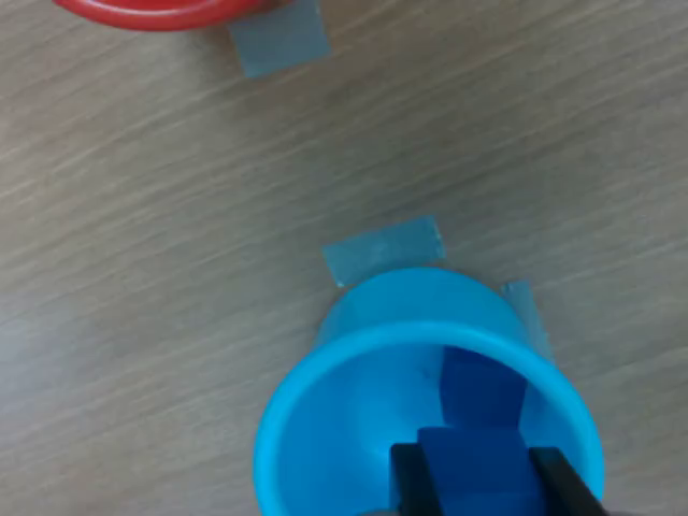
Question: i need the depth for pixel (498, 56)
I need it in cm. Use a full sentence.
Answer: From where the picture was taken, pixel (498, 56) is about 22.1 cm away.

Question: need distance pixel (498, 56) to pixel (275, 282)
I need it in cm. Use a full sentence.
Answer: Pixel (275, 282) lies at a distance from pixel (498, 56) of about 11.5 cm.

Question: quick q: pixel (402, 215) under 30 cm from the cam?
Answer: yes

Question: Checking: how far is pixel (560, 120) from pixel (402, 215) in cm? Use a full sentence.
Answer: Measured point to point, pixel (560, 120) and pixel (402, 215) are 6.3 cm apart.

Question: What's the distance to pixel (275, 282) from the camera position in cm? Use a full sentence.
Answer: Pixel (275, 282) is at a depth of 25.5 cm.

